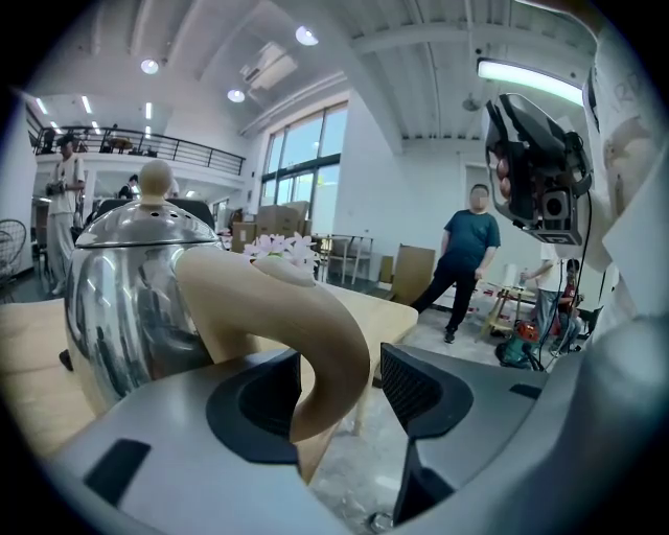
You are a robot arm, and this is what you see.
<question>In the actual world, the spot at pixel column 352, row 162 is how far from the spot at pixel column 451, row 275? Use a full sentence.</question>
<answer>distance from the spot at pixel column 352, row 162 to the spot at pixel column 451, row 275 is roughly 2941 mm</answer>
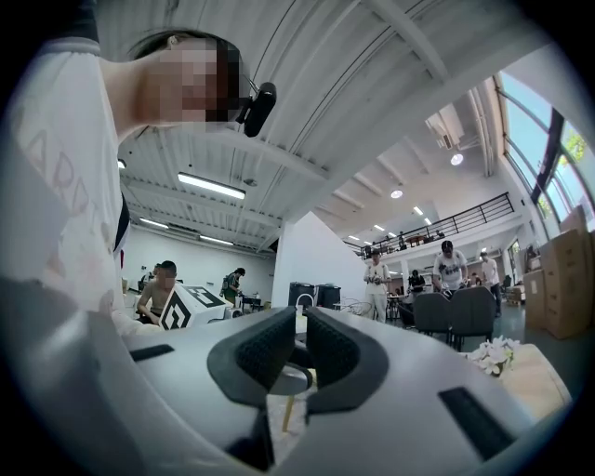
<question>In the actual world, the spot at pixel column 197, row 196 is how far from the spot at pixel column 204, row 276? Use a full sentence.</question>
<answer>distance from the spot at pixel column 197, row 196 to the spot at pixel column 204, row 276 is roughly 3313 mm</answer>
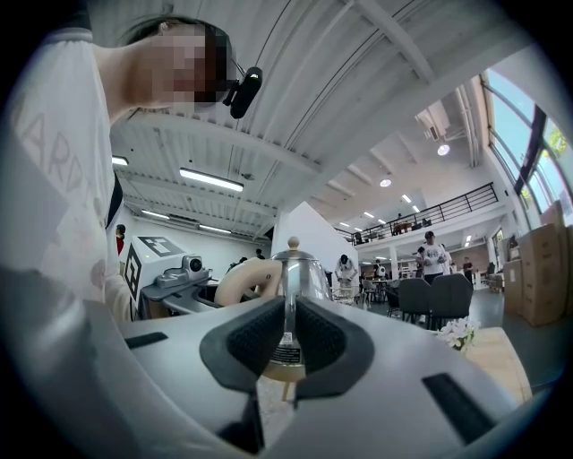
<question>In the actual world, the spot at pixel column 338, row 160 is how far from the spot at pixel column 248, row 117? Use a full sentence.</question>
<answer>distance from the spot at pixel column 338, row 160 to the spot at pixel column 248, row 117 is roughly 1392 mm</answer>
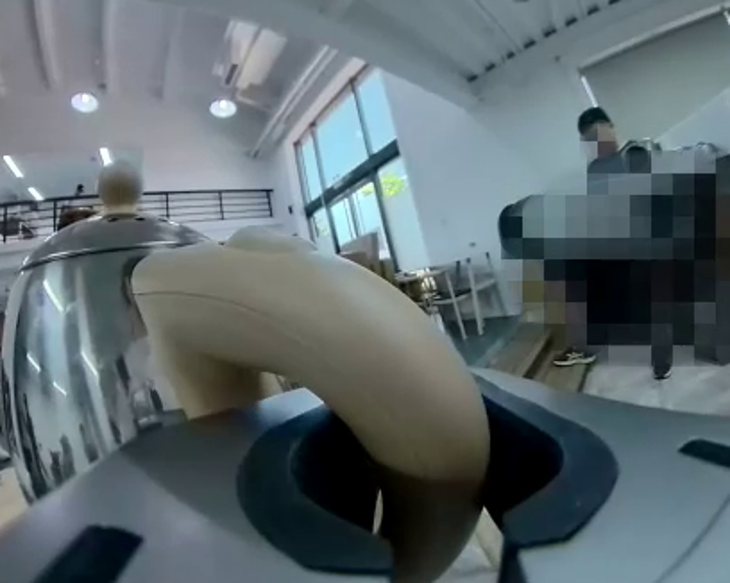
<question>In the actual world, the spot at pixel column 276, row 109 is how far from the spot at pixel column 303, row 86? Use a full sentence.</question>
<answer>distance from the spot at pixel column 276, row 109 to the spot at pixel column 303, row 86 is roughly 936 mm</answer>
